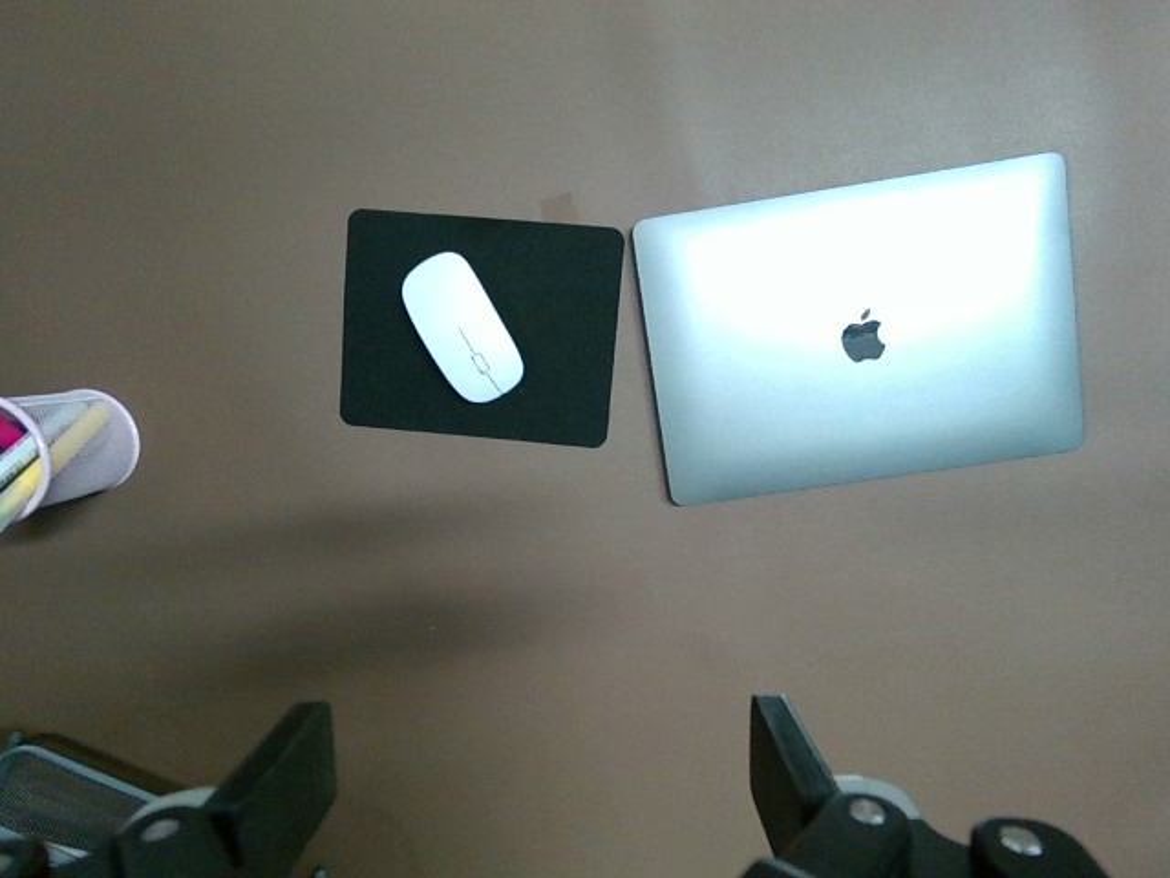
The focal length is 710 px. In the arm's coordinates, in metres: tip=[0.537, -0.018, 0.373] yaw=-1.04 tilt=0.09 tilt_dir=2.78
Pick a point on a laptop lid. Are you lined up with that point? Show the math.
Laptop lid: at (871, 330)
Going straight down, the gripper lands at: (612, 455)
Error right in the image: about 0.188 m
Error up in the image: about 0.089 m
Image right, in the arm's axes = (cos(yaw), sin(yaw)) = (cos(-1.04), sin(-1.04)) = (0.506, -0.862)
Image up, in the arm's axes = (-sin(yaw), cos(yaw)) = (0.862, 0.506)
Move = error right * image right + error up * image up = 0.188 * (0.506, -0.862) + 0.089 * (0.862, 0.506) = (0.172, -0.117) m
New position = tip + move = (0.537, -0.018) + (0.172, -0.117) = (0.709, -0.135) m
Distance to move = sqrt(0.172^2 + (-0.117)^2) = 0.208 m
Lined up (within 0.02 m)? 0.208 >= 0.02, so no
